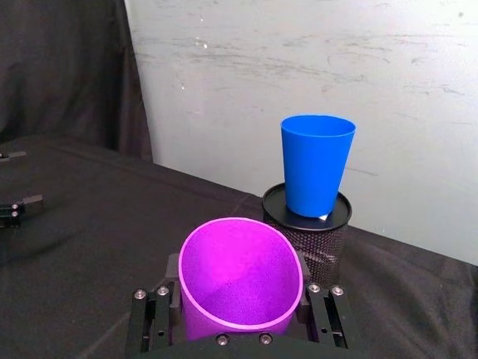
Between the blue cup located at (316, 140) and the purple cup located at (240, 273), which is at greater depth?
blue cup
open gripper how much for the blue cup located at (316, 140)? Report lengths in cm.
5
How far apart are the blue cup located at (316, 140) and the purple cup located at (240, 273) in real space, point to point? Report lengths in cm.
14
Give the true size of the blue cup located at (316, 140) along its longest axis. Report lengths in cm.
10
